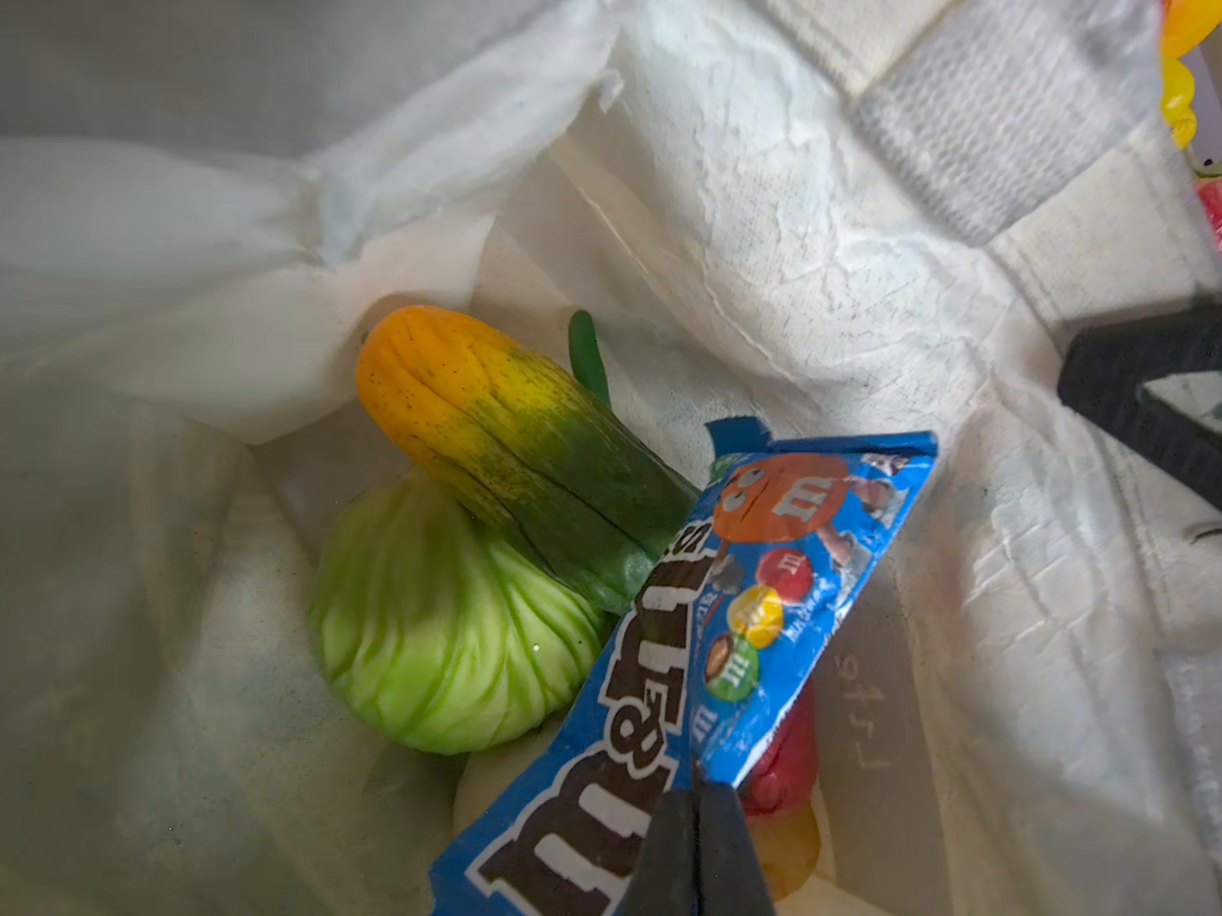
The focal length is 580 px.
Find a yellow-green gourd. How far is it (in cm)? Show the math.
Location: (517, 438)
Edge pixels: (469, 509), (573, 378)
Size in pixels = √((573 - 469)² + (509 - 378)²) = 167 px
Actual size ≈ 4.7 cm
Depth = focal length · actual size / size in pixels = 580 · 4.7 / 167 = 16.3 cm
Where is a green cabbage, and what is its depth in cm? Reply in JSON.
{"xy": [437, 645], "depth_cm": 17.0}
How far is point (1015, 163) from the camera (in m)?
0.099
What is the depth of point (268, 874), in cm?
15.3
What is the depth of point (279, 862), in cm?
15.8
